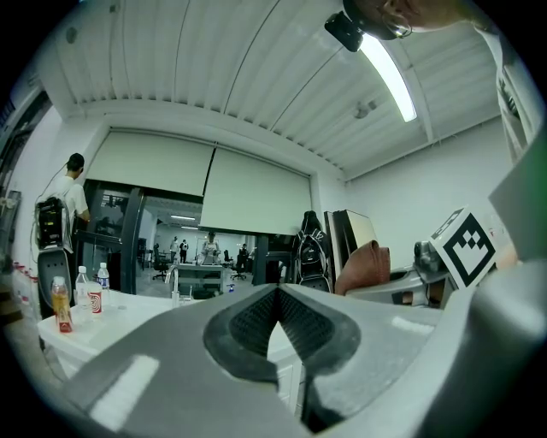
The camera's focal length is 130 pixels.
<question>Work out how much farther the surface at (x=323, y=165) lies from the camera than the surface at (x=383, y=254) does. Use m.</question>
<answer>2.20</answer>
<question>Estimate how far from the lens the surface at (x=248, y=218) is. Use m.</question>
<answer>1.69</answer>
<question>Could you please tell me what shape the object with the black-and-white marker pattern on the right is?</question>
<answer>It is shaped like a cube.</answer>
<question>Which is the more faraway one, the surface at (x=253, y=170) or the surface at (x=325, y=262)?</question>
<answer>surface at (x=253, y=170)</answer>
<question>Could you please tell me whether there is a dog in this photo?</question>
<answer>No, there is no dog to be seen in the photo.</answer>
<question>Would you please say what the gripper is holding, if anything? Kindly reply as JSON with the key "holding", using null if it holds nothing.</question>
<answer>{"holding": null}</answer>
<question>Seen from the camera, which is farther off, the surface at (x=320, y=275) or the spot at pixel (x=363, y=267)?</question>
<answer>surface at (x=320, y=275)</answer>
